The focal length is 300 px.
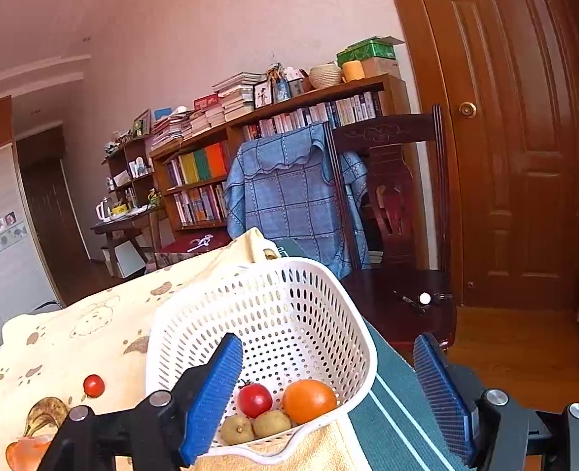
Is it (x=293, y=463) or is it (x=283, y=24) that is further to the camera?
(x=283, y=24)

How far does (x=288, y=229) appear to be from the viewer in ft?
3.99

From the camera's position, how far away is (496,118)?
0.94 m

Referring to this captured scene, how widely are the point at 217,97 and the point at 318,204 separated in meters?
0.81

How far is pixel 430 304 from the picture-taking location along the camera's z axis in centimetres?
74.6

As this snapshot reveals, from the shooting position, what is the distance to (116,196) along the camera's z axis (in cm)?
267.5

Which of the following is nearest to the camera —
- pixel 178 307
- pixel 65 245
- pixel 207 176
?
pixel 178 307

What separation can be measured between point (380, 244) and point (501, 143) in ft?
2.19

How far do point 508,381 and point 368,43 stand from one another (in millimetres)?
1367

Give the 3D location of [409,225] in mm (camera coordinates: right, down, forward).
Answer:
(400, -37, 964)

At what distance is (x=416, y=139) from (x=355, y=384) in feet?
2.77

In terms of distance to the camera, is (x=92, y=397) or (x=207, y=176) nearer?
(x=92, y=397)

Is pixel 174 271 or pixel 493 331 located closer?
pixel 174 271

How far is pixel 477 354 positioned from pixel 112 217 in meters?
2.55

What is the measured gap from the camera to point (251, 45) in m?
1.46

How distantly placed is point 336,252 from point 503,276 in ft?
2.66

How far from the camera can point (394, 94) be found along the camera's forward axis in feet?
3.26

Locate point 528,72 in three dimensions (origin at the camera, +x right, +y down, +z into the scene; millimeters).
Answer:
(905, -680, 788)

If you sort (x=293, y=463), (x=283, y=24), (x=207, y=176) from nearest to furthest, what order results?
(x=293, y=463) → (x=283, y=24) → (x=207, y=176)

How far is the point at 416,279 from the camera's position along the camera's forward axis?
0.90m

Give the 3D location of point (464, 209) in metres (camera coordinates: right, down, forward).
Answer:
(0.754, -0.126, 1.160)

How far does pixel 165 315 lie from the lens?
253mm

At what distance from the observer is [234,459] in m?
0.19
